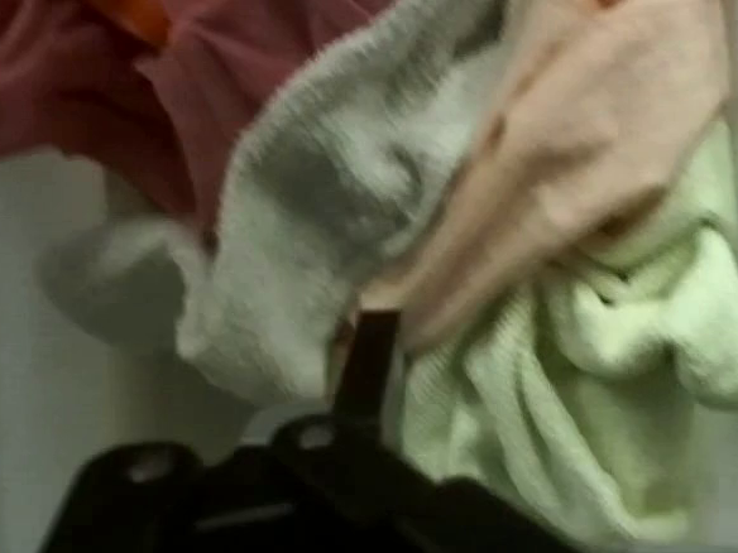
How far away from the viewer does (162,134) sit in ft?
1.01

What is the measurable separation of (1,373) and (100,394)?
5.3cm

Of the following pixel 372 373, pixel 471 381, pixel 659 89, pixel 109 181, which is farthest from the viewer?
pixel 109 181

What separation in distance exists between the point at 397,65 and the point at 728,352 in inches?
4.76

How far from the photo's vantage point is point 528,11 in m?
0.26

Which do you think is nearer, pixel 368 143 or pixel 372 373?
pixel 372 373

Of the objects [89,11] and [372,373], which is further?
[89,11]

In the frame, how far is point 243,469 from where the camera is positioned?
121 mm

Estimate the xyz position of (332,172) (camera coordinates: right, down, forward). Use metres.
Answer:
(-0.010, -0.030, 0.264)

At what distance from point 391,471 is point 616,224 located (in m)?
0.17

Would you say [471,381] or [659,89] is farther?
[471,381]

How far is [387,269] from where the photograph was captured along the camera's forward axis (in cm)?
27.5

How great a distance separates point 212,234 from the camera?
28.3cm

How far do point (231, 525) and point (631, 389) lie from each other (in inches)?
6.90

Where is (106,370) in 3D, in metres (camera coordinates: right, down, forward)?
(-0.101, 0.036, 0.382)

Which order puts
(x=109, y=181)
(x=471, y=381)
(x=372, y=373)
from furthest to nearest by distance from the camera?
(x=109, y=181) > (x=471, y=381) > (x=372, y=373)

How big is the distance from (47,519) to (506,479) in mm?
171

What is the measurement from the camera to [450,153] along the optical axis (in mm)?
258

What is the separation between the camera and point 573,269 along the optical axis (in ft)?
0.86

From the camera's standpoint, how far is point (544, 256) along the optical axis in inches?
10.18

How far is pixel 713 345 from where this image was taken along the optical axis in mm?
241

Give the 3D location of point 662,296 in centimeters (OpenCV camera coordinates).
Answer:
(8.1, 0.6, 25.0)

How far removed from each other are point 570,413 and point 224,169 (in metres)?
0.12
